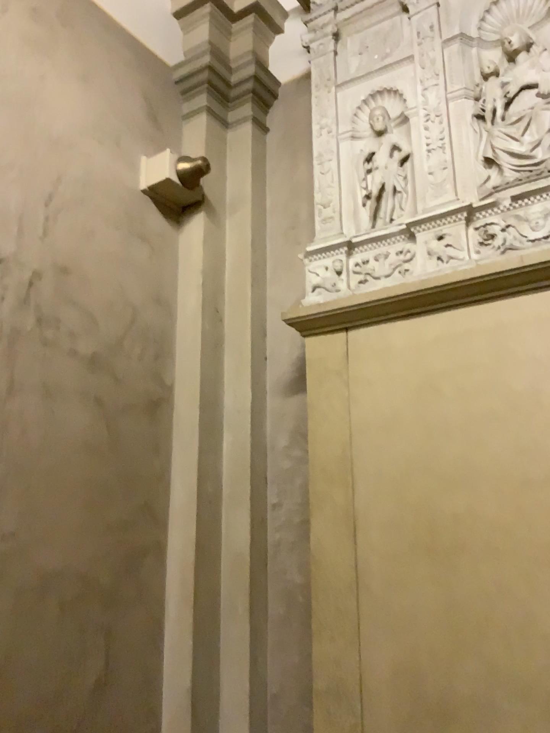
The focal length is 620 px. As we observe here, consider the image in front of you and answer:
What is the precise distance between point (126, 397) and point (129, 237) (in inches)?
32.4

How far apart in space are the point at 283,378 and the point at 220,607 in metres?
1.17

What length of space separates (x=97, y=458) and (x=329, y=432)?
1.03 m

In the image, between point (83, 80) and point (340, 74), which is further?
point (340, 74)

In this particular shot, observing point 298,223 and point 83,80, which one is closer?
point 83,80

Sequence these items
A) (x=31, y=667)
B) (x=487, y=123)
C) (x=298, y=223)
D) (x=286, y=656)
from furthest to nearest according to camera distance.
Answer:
(x=298, y=223) → (x=286, y=656) → (x=487, y=123) → (x=31, y=667)

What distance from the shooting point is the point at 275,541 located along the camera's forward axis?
3.05m

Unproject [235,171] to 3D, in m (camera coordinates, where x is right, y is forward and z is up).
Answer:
(-0.24, 3.52, 1.10)

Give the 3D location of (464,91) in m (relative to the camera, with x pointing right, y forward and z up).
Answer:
(0.86, 2.83, 1.26)

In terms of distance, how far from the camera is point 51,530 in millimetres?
2465

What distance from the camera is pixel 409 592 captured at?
242cm

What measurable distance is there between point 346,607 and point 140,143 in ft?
8.28

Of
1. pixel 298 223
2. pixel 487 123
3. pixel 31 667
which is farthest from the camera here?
pixel 298 223

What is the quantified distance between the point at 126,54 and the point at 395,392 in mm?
2291

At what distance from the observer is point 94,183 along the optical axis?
2955 millimetres

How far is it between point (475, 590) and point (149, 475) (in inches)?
60.8

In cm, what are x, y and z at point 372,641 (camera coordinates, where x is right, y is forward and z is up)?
(39, 246, -111)

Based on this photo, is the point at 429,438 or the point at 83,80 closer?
the point at 429,438

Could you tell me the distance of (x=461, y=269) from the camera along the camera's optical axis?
2.54 meters

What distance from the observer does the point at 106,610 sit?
2.63 metres

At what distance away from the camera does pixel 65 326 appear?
2670 mm

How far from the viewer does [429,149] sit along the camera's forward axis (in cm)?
286

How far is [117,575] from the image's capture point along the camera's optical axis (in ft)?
8.91
